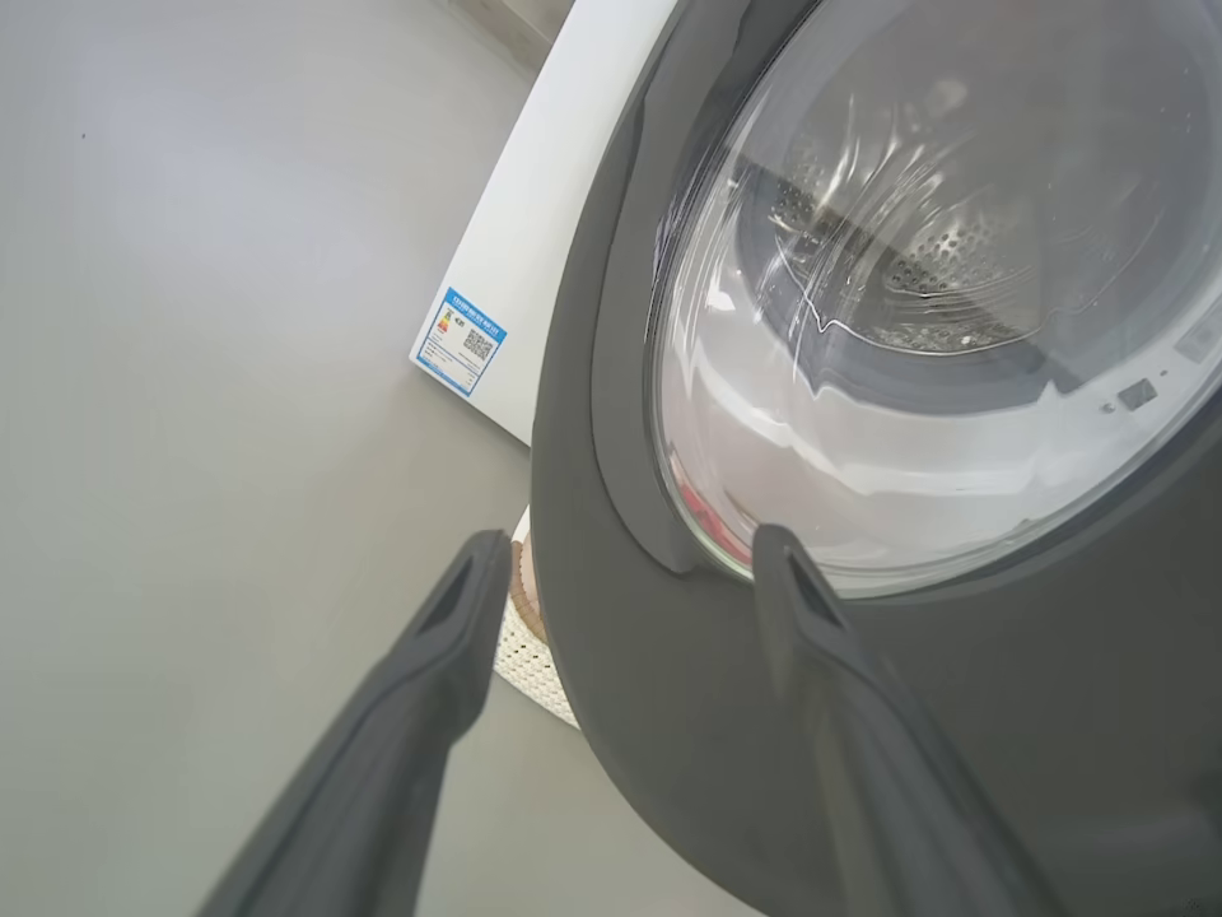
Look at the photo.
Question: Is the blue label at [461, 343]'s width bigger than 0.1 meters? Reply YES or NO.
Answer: NO

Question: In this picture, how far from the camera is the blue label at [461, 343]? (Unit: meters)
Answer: approx. 0.658 meters

